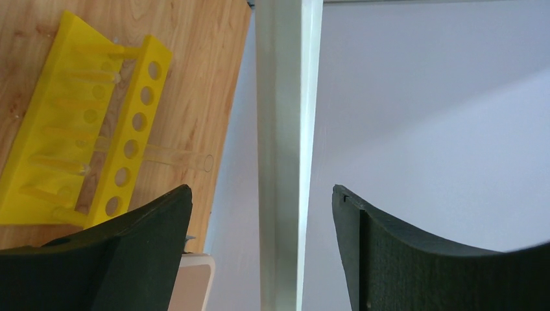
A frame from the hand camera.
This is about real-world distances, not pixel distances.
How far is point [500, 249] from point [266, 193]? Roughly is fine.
About 60 cm
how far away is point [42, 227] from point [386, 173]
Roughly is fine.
About 58 cm
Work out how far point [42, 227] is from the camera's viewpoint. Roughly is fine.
About 31 cm
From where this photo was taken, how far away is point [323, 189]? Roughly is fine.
About 63 cm
